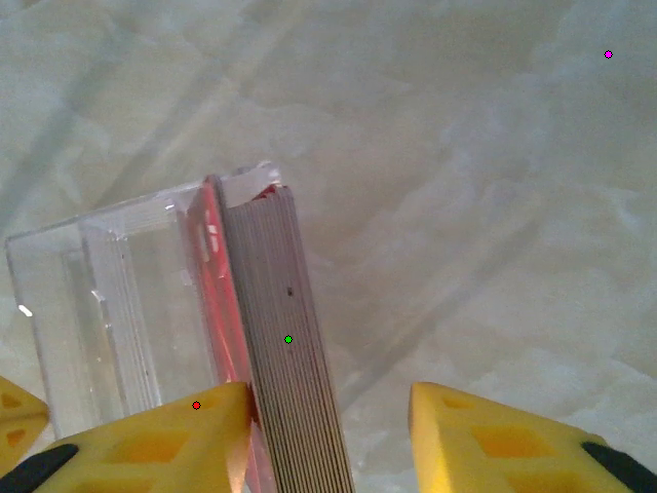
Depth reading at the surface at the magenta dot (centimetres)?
15.3cm
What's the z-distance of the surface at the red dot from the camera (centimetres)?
7.9cm
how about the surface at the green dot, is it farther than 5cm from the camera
yes
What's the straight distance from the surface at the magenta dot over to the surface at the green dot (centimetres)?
16.2cm
